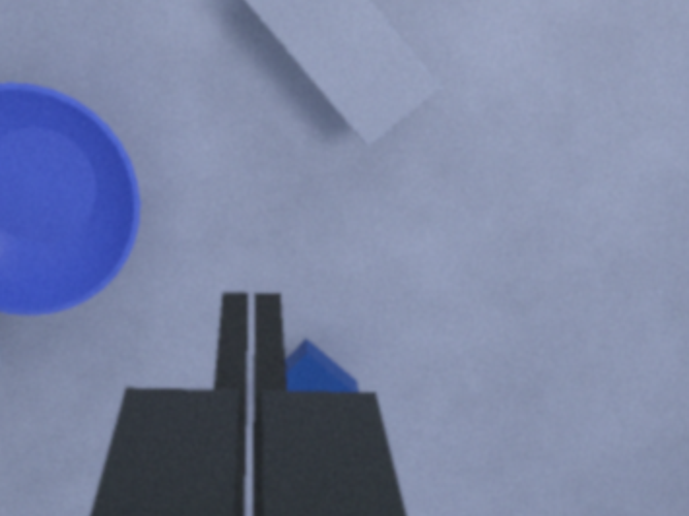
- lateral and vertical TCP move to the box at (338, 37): 4 cm right, 2 cm up
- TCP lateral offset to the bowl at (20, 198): 12 cm left
